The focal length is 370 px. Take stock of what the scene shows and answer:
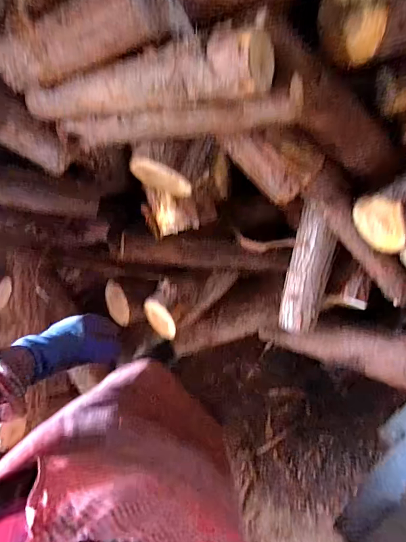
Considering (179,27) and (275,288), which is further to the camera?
(275,288)

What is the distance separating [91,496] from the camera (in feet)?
0.799

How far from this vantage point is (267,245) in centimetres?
102.6

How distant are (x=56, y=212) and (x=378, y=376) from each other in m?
1.007

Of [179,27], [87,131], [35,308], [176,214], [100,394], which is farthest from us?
[35,308]

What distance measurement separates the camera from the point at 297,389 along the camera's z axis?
4.282 ft

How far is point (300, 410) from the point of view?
51.27 inches

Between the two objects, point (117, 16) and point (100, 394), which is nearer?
point (117, 16)

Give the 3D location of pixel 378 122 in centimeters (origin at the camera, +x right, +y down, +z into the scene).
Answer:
(34.5, -29.2, 72.7)

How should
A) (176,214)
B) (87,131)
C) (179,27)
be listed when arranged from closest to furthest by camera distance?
(179,27), (87,131), (176,214)

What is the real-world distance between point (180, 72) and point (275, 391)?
3.605 ft

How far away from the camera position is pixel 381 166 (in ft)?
2.471

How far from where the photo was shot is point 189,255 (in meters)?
0.993

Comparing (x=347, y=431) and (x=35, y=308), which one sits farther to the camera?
(x=347, y=431)

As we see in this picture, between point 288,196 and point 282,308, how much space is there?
40.0cm

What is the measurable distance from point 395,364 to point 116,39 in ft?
3.509

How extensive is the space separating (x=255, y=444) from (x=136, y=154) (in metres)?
1.059

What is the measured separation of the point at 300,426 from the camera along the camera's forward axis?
4.258 feet

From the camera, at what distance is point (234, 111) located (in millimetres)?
570

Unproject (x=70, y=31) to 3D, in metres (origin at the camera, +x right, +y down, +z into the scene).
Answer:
(-0.204, -0.368, 0.568)

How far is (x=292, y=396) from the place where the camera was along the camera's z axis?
51.47 inches

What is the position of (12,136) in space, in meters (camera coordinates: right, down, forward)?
(-0.402, -0.283, 0.778)

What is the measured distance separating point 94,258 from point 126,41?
72.1cm
